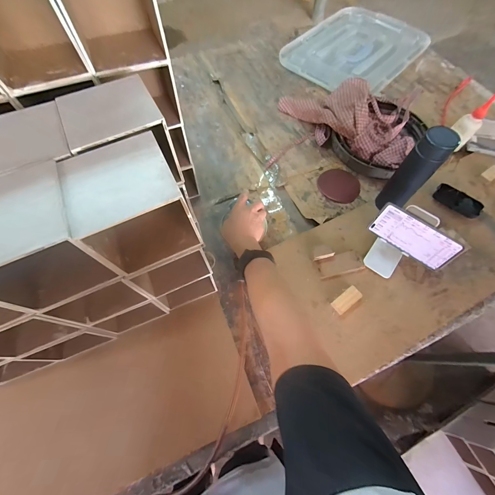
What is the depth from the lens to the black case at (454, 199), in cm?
61.8
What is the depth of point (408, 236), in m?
0.50
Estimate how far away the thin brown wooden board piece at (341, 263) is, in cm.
55.4
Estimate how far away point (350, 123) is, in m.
0.65
